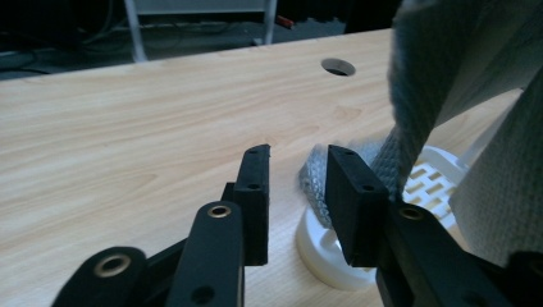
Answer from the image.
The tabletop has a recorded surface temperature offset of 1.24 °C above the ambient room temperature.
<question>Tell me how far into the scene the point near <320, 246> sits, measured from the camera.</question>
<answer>16.6 centimetres</answer>
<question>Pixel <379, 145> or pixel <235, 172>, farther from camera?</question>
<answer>pixel <379, 145></answer>
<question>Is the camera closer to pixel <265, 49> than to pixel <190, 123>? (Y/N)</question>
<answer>N</answer>
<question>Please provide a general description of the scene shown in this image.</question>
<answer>A robotic gripper with two fingers extends over a wooden-look tabletop. To the right, a piece of woven fabric hangs close to the camera, and a plastic object with a slotted surface rests on the table beneath it. A round hole is visible in the tabletop, and a dim floor area lies beyond the table edge.</answer>
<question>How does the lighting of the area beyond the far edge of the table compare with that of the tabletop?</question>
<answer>The area beyond the far edge of the table is considerably darker than the tabletop.</answer>
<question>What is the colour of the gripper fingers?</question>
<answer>The gripper fingers are black.</answer>
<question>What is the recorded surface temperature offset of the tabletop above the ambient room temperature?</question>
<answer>The recorded surface temperature offset of the tabletop is 1.24 °C above ambient.</answer>
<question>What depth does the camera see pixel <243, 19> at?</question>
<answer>193.4 centimetres</answer>
